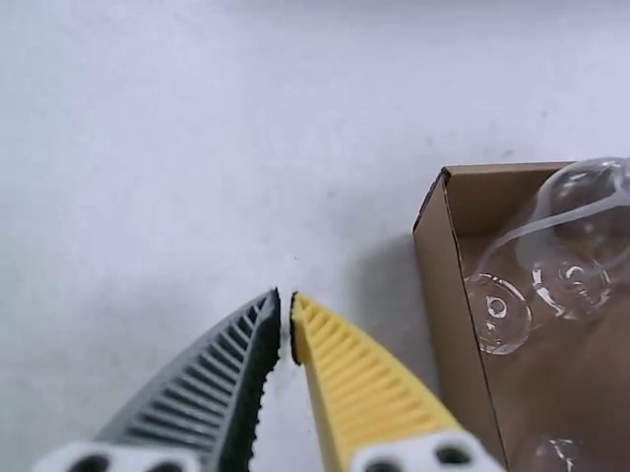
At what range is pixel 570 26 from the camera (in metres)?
0.300

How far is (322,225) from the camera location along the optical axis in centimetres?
21.6

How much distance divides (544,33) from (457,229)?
17.9cm

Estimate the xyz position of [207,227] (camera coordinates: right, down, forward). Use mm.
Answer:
(-52, -5, 212)

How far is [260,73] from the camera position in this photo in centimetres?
26.3

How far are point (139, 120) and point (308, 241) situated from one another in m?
0.117

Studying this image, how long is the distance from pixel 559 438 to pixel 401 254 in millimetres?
96

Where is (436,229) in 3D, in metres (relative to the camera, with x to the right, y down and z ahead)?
(0.049, -0.003, 0.179)

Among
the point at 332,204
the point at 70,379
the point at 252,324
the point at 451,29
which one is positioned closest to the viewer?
the point at 252,324

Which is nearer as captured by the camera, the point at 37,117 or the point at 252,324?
the point at 252,324

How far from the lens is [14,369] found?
0.176 metres

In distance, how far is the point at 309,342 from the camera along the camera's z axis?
0.115m

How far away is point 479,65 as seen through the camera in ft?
0.906

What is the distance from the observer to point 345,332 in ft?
0.381

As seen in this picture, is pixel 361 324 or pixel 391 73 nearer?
pixel 361 324

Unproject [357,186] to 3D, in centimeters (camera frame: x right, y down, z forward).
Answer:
(2.1, -2.6, 22.8)

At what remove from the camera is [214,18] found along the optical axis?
0.286 meters

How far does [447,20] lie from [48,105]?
0.249 metres

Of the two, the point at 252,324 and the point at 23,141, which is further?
the point at 23,141

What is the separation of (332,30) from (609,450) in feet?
0.868

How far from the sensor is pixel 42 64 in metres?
0.258

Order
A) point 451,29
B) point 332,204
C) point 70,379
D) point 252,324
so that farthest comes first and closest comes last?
point 451,29 > point 332,204 > point 70,379 > point 252,324

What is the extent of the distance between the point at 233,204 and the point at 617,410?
0.618 feet
